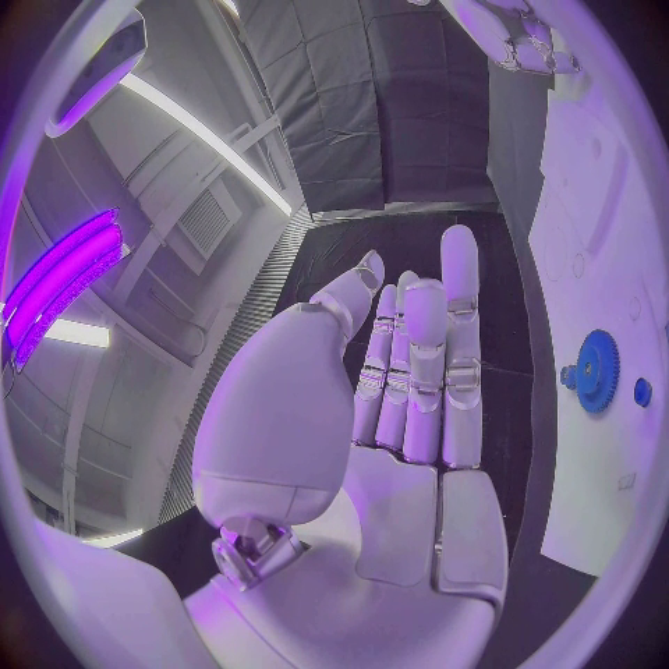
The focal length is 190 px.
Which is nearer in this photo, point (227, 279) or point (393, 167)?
point (393, 167)

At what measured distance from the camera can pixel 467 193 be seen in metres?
1.015

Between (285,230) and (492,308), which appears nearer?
(492,308)

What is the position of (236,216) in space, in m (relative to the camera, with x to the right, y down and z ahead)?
(-0.968, -0.911, 1.512)

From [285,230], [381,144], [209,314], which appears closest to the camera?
[381,144]

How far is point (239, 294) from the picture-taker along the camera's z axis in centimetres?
148.6

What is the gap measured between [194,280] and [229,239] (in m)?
0.451

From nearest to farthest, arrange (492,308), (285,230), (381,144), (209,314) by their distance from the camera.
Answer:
(492,308)
(381,144)
(209,314)
(285,230)

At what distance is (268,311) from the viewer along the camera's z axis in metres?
1.144

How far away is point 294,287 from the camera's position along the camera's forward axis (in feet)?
3.771

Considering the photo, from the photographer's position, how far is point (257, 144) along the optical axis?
166.6 cm

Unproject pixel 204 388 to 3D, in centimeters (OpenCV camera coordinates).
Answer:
(-92.2, 29.0, 109.2)

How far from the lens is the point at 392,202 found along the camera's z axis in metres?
1.264

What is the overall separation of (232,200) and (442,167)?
177.1cm

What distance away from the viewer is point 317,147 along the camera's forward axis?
106.7cm

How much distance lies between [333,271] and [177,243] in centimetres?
130.1

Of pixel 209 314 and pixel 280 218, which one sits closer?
pixel 209 314

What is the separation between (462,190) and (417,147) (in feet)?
1.344

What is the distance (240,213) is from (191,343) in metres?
1.066

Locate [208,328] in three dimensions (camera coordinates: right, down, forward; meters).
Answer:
(-1.047, -0.049, 1.316)

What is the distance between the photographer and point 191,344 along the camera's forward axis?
3.996ft

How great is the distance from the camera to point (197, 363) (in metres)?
1.213

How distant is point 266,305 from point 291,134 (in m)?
1.021
